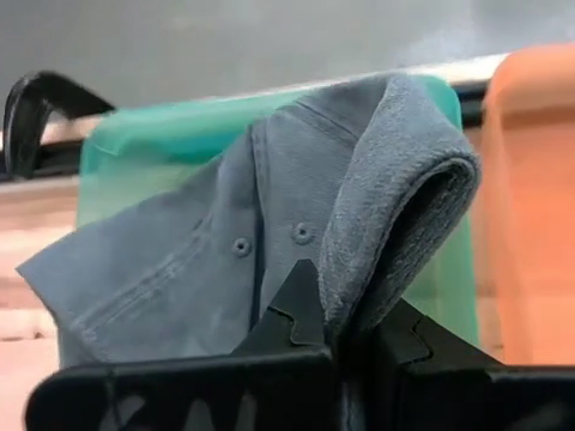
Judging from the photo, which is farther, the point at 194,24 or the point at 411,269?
the point at 194,24

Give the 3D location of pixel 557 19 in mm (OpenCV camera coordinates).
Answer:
(782, -568, 1065)

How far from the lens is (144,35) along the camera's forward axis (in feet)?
4.79

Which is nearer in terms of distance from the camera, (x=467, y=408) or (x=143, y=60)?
(x=467, y=408)

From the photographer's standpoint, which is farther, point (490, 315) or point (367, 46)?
point (367, 46)

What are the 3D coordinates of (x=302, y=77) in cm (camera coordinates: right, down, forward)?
(5.0, -44.2, 124.3)

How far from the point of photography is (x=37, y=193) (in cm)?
30.0

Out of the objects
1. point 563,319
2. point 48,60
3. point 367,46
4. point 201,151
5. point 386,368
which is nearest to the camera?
point 386,368

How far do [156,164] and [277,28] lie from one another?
3.995ft

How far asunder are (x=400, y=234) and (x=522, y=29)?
1.32 m

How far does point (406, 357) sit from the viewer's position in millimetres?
60

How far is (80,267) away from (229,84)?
123.3 centimetres

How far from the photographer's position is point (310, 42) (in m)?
1.27

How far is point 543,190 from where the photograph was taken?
0.693ft

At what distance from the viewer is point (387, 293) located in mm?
79

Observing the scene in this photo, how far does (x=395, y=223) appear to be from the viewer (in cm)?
8.1

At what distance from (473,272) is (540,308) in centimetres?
3.8

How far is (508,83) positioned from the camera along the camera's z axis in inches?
6.88

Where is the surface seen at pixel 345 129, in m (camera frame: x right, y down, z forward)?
(0.022, -0.032, 0.144)

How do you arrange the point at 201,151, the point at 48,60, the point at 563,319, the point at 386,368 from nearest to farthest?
the point at 386,368, the point at 563,319, the point at 201,151, the point at 48,60

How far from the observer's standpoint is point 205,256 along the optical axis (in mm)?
165

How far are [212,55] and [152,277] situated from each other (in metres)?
1.34

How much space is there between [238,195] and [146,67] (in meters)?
1.44
